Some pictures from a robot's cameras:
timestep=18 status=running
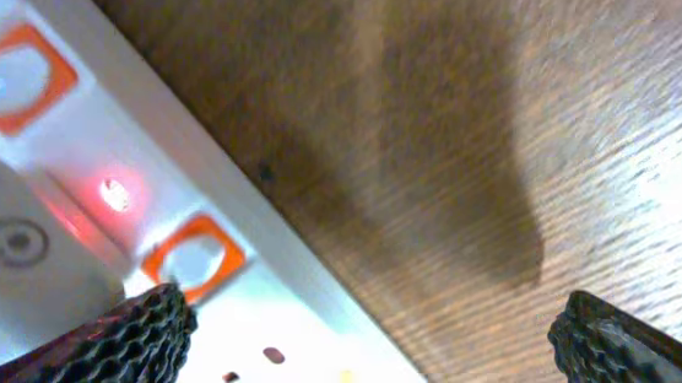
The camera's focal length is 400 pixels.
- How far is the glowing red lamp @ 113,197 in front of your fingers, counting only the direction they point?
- 0.6 cm
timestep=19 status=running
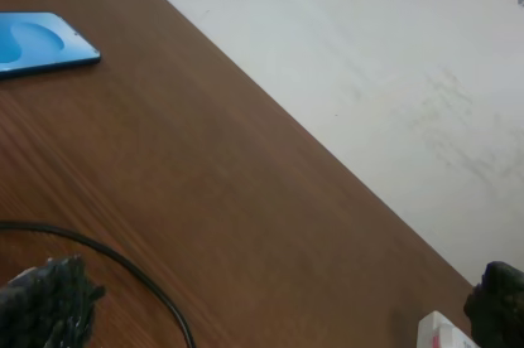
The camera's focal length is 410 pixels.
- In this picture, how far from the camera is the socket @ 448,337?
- 36.2 cm
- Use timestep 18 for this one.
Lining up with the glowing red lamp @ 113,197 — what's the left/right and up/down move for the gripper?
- Left 5.9 cm / up 2.7 cm
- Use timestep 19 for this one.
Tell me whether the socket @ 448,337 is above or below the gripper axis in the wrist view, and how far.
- Down 24.9 cm
